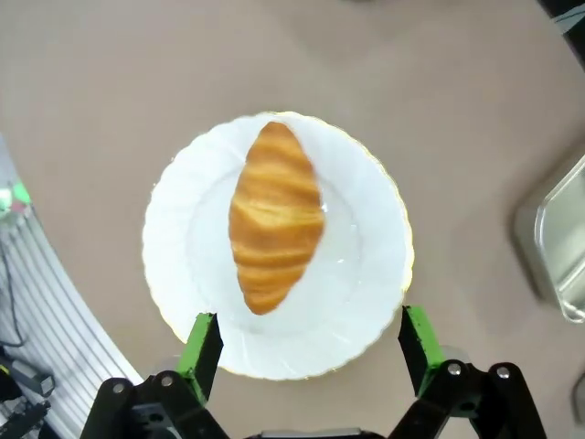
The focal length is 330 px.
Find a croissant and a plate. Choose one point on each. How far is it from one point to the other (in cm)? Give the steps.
Croissant: at (277, 219), depth ≈ 21.6 cm
Plate: at (338, 310), depth ≈ 26.3 cm
Gap across the image ≈ 8.8 cm
Depth gap = 26.3 - 21.6 = 4.7 cm
Total distance = √(gap across the image² + depth gap²) = √(8.8² + 4.7²) = 10.0 cm
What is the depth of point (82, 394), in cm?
47.5
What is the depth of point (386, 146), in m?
0.26
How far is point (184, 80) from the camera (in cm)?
26.2
